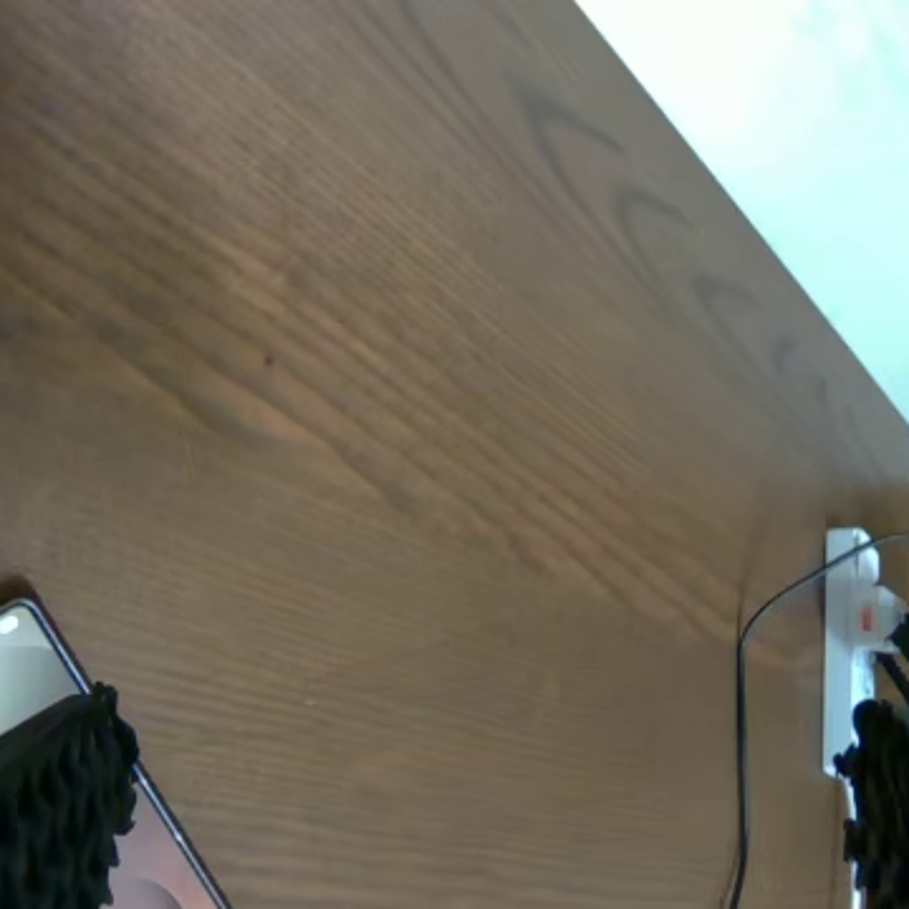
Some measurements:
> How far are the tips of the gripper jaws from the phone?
Roughly 19.1 cm.
